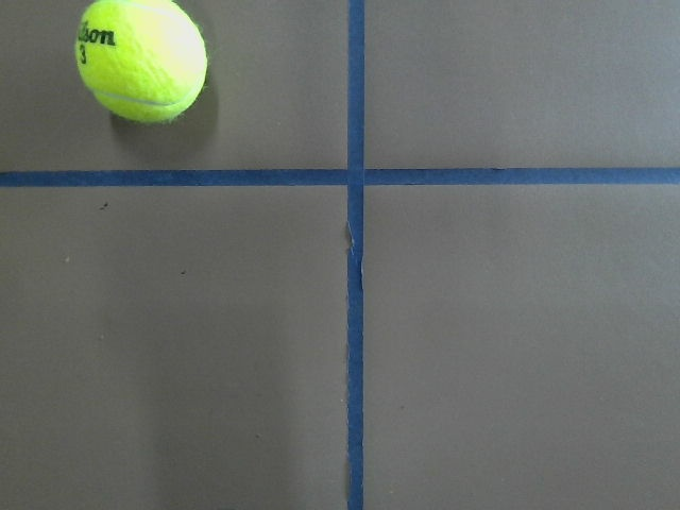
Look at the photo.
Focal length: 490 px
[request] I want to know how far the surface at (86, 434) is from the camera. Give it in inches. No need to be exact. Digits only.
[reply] 13
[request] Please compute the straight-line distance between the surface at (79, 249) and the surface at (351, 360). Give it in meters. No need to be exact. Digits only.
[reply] 0.19
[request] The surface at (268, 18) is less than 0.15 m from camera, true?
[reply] No.
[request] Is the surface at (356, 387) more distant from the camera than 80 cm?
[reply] No.
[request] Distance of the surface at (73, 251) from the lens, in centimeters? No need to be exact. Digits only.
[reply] 31
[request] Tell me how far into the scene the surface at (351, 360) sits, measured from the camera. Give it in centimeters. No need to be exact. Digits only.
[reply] 31
